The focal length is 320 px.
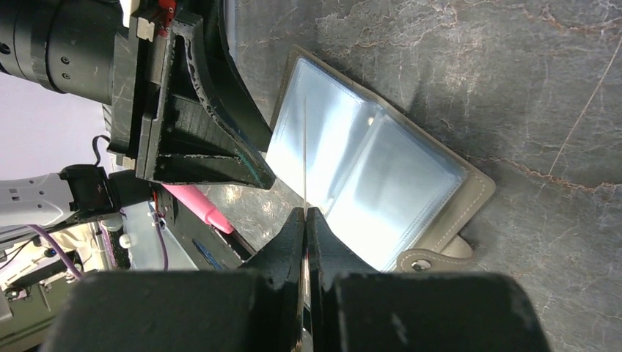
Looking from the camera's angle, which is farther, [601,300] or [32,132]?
[32,132]

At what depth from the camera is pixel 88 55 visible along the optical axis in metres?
0.16

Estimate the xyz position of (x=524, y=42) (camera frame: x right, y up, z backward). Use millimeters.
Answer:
(93, 58, -135)

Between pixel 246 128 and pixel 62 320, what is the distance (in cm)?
21.6

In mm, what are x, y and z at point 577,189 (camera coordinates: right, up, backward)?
(115, -5, -134)

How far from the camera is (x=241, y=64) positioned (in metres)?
0.29

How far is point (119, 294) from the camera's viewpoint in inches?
1.27

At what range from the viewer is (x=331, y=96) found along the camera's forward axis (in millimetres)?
208

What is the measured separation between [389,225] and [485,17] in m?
0.12

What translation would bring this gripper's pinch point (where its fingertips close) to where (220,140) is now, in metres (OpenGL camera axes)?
(-0.055, 0.040, -0.049)

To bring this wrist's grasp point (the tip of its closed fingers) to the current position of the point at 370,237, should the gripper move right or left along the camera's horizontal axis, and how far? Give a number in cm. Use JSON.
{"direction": "right", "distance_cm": 4.2}

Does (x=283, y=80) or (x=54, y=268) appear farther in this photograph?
(x=54, y=268)

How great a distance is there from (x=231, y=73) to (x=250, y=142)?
0.05 meters

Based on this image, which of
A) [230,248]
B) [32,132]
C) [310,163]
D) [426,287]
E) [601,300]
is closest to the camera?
[426,287]

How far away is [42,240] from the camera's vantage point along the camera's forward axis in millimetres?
1202

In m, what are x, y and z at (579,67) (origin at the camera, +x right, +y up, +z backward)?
(0.107, 0.043, -0.125)

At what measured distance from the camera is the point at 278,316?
0.05 metres

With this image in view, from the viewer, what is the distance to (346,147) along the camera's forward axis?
0.21 m

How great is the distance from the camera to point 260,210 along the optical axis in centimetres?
33.2

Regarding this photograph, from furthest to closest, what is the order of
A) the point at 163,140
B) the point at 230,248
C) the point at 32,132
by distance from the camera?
1. the point at 32,132
2. the point at 230,248
3. the point at 163,140

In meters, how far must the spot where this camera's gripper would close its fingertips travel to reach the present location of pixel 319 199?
0.09

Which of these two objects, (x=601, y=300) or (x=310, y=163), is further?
(x=310, y=163)

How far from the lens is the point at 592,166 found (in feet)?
0.42

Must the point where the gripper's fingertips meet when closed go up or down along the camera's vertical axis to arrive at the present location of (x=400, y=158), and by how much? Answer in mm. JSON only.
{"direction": "up", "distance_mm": 28}

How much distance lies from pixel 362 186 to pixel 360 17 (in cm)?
10.3

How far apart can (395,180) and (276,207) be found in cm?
14.8

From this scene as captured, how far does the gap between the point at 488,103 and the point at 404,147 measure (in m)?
0.05
